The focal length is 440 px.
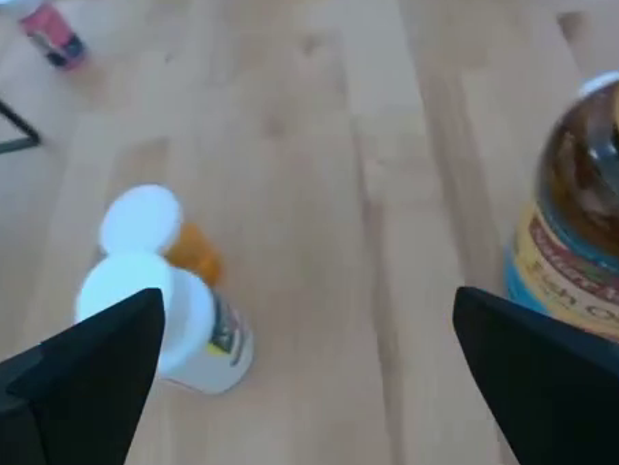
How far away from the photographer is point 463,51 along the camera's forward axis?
314mm

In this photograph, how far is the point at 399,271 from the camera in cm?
25.1

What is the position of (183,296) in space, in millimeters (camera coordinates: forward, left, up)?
(181, 53, -27)

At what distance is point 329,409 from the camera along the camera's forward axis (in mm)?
225

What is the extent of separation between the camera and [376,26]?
0.345m

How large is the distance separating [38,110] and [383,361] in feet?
1.250

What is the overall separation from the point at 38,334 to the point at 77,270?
4.9 cm

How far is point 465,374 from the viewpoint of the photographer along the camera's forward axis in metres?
0.221

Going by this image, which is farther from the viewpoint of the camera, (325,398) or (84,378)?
(325,398)

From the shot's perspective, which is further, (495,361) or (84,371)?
(495,361)

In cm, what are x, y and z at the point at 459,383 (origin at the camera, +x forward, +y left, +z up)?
(21.9, -7.2, -7.3)

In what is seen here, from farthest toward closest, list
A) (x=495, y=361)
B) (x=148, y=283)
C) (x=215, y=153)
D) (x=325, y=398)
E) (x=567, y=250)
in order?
(x=215, y=153) > (x=325, y=398) > (x=148, y=283) > (x=567, y=250) > (x=495, y=361)

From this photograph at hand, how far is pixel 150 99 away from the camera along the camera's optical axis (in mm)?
365

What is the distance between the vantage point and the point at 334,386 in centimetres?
23.0

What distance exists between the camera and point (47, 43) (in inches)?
15.16

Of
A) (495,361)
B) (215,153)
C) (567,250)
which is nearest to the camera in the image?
(495,361)

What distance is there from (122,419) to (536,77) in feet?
1.004

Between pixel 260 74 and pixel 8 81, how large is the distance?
0.933 feet

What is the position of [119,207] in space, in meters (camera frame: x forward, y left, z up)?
(0.230, 0.103, 0.014)

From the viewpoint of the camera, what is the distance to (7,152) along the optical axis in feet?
1.233

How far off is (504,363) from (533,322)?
1.0 cm

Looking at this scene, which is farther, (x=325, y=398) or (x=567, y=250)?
(x=325, y=398)

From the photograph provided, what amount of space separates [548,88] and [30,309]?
1.218 ft
